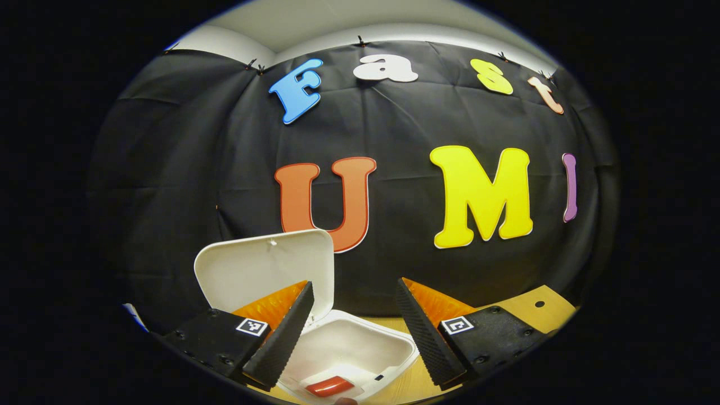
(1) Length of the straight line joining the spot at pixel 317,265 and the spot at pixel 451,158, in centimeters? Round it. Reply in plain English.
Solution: Straight-line distance, the spot at pixel 317,265 to the spot at pixel 451,158: 42 cm.
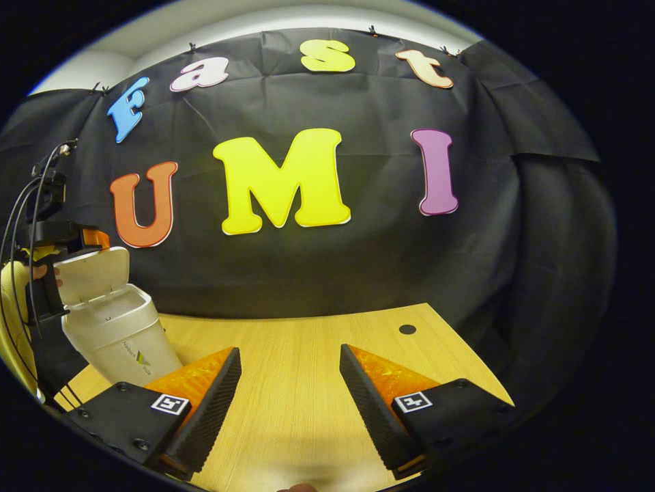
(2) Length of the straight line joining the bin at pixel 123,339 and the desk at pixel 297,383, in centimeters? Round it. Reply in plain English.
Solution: Straight-line distance, the bin at pixel 123,339 to the desk at pixel 297,383: 39 cm.
